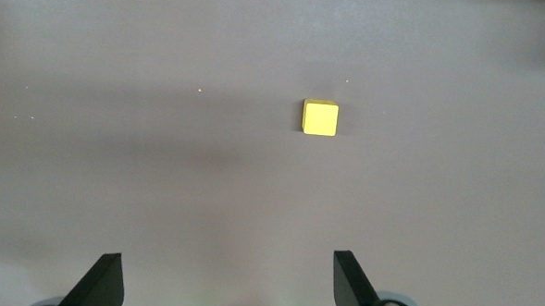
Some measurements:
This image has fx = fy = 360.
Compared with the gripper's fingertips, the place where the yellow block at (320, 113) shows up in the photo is higher.
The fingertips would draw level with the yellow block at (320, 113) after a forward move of 16 inches.
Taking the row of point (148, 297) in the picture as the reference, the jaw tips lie above it.
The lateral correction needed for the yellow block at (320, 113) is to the right.
